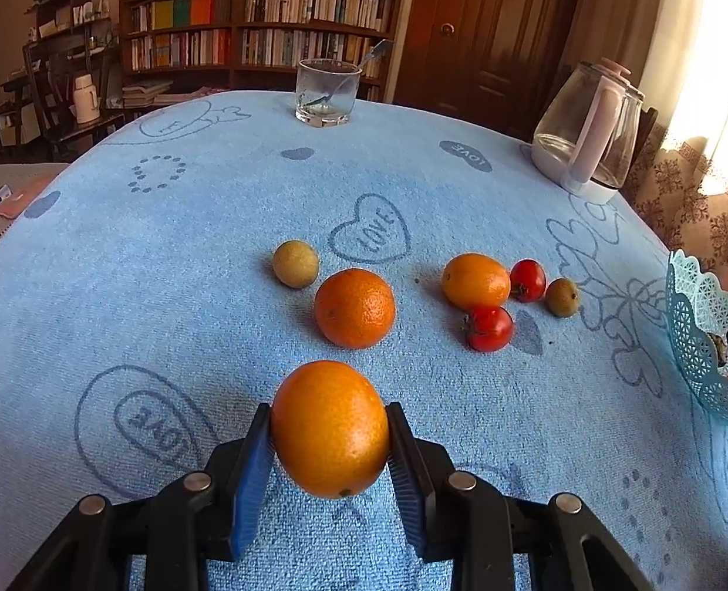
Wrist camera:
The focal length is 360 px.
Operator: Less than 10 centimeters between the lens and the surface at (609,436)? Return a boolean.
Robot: False
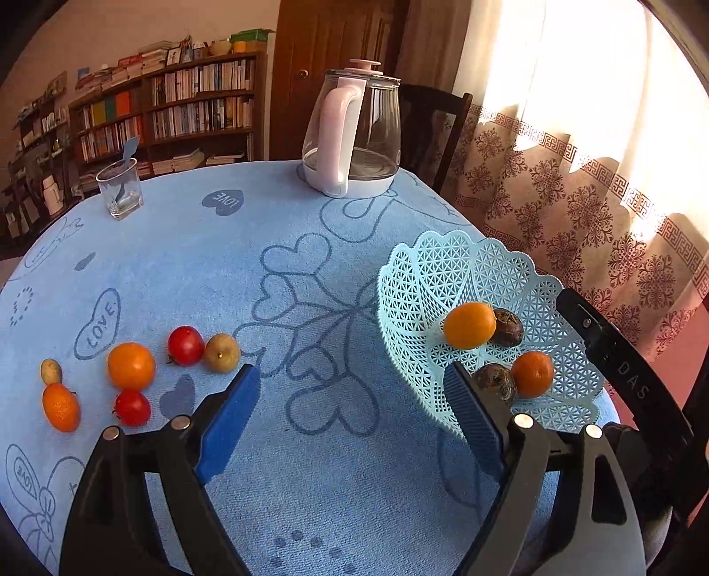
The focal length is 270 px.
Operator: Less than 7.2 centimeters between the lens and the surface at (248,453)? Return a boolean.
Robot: False
